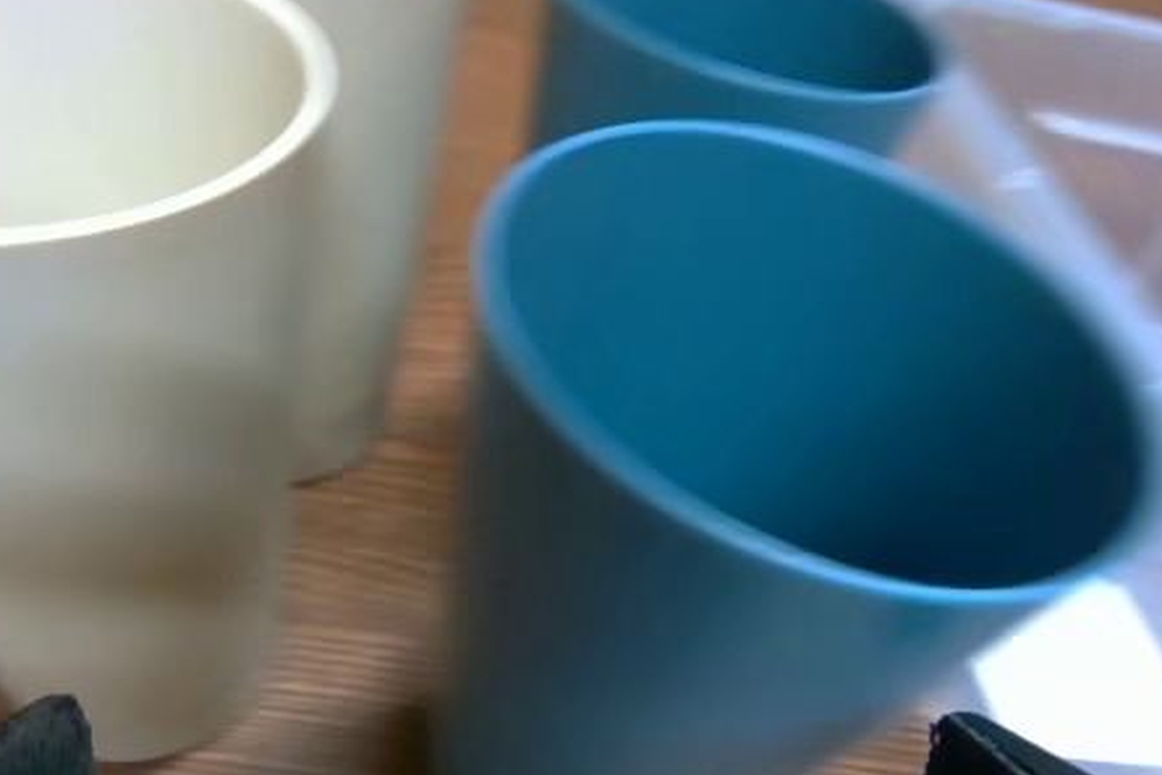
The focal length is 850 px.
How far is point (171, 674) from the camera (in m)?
0.179
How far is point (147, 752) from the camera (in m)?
0.209
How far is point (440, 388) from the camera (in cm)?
32.2
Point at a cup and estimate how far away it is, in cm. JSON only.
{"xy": [820, 435], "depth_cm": 16.6}
